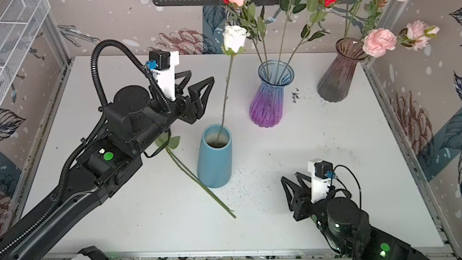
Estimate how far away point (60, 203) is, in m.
0.455
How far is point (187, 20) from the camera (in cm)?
117.0
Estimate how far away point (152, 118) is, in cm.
49.8
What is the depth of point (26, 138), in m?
1.026
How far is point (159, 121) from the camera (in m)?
0.570
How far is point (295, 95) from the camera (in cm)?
113.3
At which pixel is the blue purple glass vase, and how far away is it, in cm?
(267, 104), 109.8 cm
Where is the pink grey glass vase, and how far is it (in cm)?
(334, 84), 107.2 cm
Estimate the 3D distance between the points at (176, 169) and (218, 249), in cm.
24.6
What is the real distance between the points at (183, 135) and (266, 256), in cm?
40.9
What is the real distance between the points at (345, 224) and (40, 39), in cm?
109.0
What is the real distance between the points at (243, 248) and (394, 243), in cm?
35.0
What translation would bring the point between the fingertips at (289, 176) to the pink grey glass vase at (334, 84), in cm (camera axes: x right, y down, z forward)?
22.6, -23.3, 26.6
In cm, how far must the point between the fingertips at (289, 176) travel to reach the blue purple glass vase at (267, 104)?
33.4
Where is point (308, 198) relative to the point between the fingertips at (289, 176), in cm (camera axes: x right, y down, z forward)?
1.3, 1.9, -10.5
